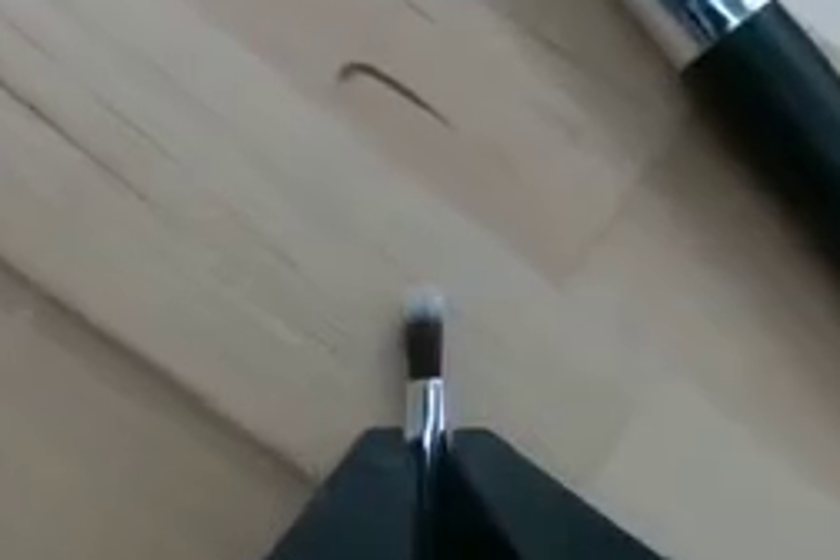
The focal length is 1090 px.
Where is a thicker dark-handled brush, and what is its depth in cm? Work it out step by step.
Position in the image: (761, 78)
Edges: (738, 147), (831, 67)
Size in the image = √((831 - 738)² + (147 - 67)²) = 123 px
Physical size ≈ 1.1 cm
Depth = focal length · physical size / size in the image = 1090 · 1.1 / 123 = 9.7 cm
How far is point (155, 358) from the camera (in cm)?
10.1
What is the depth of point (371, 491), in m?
0.089
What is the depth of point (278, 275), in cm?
10.4
